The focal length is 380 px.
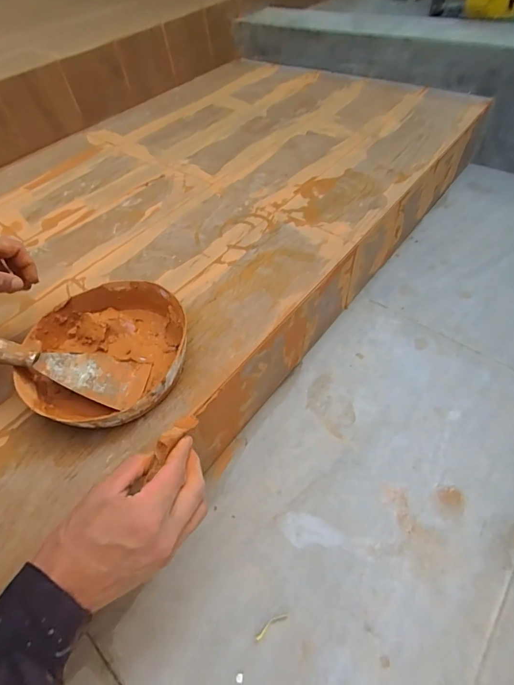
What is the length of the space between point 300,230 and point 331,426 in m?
0.299

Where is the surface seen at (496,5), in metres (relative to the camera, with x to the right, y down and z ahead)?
(0.558, -0.787, 0.808)

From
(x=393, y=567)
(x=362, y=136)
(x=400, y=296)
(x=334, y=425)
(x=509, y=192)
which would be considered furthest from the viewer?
(x=509, y=192)

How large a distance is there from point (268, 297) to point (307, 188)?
0.886 ft

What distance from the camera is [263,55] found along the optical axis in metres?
1.095

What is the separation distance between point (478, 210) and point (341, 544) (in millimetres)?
758

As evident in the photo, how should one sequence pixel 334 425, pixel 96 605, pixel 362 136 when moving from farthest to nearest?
pixel 362 136 > pixel 334 425 > pixel 96 605

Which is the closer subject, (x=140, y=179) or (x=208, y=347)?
(x=208, y=347)

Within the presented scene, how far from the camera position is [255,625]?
43.2cm

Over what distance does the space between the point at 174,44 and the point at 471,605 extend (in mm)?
1254

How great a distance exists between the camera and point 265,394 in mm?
558

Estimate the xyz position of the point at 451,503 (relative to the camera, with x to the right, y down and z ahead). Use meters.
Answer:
(0.239, 0.195, 0.483)

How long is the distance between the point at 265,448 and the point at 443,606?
254 millimetres

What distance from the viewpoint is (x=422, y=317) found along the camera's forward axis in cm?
65.9

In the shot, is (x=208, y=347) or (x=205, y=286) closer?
(x=208, y=347)

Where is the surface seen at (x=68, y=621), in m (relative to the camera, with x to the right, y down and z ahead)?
(-0.127, 0.187, 0.271)

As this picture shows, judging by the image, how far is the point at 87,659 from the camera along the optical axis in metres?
0.425

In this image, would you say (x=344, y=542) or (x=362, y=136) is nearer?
(x=344, y=542)

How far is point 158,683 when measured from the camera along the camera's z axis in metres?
0.414

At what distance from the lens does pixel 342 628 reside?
1.393 feet

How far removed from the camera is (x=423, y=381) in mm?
582

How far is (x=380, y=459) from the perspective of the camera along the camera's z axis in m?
0.520

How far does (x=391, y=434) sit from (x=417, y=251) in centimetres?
40.8
